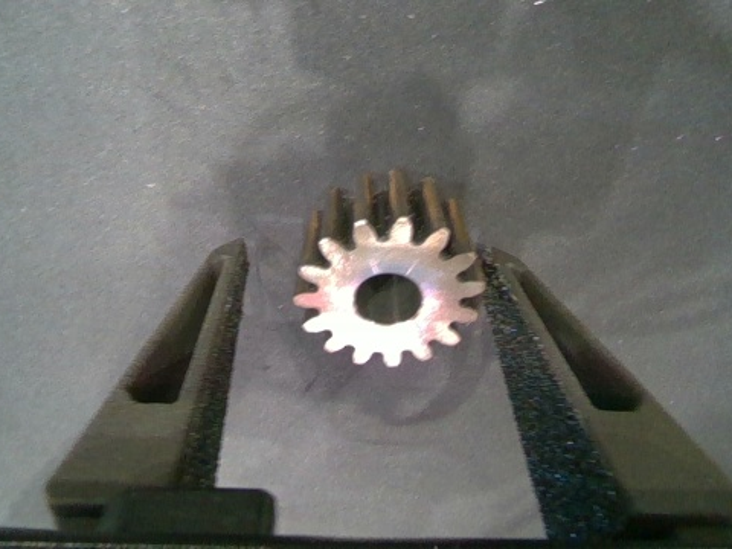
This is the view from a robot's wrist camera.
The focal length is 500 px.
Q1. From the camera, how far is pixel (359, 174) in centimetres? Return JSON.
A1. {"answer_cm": 12.0}

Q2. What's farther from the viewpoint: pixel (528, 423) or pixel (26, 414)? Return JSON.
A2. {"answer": "pixel (26, 414)"}

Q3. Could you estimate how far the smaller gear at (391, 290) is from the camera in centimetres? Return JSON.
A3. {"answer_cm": 11.7}

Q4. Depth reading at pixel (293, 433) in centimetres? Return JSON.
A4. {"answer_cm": 17.9}

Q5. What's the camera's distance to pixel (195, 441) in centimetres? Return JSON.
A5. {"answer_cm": 7.1}

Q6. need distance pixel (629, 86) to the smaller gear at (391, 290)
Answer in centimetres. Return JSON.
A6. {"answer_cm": 6.7}

